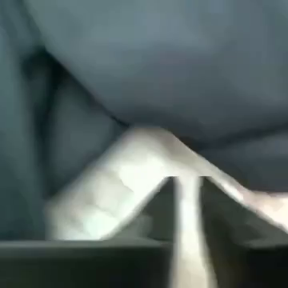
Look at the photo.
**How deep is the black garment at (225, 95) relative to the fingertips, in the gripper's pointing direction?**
10 millimeters

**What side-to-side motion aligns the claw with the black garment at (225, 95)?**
Right 15 millimeters

